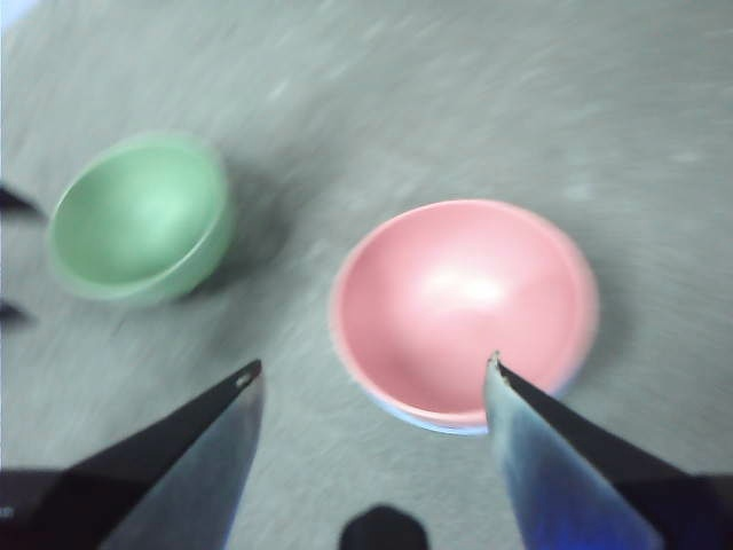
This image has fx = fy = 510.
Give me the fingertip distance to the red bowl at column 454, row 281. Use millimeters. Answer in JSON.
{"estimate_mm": 254}
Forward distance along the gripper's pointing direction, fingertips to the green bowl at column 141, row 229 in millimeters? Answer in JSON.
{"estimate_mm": 342}
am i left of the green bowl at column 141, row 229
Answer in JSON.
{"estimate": false}
